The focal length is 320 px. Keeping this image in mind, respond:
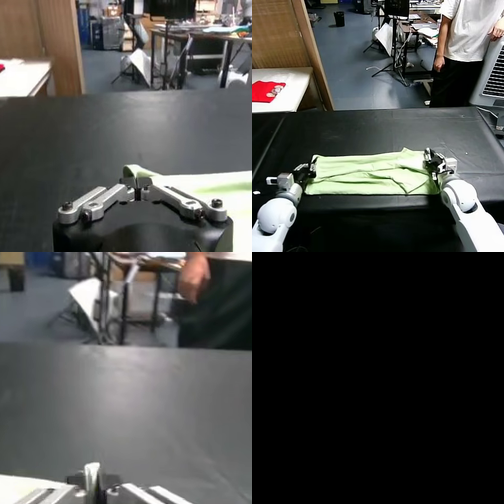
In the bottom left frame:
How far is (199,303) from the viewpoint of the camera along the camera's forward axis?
1016 millimetres

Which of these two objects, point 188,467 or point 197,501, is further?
point 188,467

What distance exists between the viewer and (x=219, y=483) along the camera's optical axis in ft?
0.864

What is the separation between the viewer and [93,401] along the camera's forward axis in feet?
1.197

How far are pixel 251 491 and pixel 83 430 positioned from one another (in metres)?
0.153

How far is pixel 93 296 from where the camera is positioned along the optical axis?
326.2 cm

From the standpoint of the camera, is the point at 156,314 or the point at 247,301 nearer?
the point at 247,301

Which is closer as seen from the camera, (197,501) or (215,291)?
(197,501)

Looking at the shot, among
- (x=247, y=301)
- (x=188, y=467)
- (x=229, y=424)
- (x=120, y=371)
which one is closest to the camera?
(x=188, y=467)

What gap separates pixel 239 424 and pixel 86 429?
16.0 cm

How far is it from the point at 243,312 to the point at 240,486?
2.674ft

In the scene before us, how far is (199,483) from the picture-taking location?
10.26 inches

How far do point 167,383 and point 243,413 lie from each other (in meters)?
0.097

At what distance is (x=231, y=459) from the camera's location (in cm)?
29.4

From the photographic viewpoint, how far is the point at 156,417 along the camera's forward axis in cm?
34.7

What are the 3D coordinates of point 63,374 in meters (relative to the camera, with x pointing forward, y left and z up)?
(0.418, 0.083, 0.004)

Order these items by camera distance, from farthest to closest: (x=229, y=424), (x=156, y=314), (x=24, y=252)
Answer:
(x=24, y=252)
(x=156, y=314)
(x=229, y=424)

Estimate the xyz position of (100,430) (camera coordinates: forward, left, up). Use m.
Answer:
(0.314, 0.025, -0.052)

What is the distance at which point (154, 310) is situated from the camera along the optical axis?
3437 millimetres

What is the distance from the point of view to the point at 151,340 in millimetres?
3124

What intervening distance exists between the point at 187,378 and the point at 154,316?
3.072 meters

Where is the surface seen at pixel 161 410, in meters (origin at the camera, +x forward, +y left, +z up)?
(0.361, -0.037, -0.036)

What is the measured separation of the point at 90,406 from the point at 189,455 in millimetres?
120
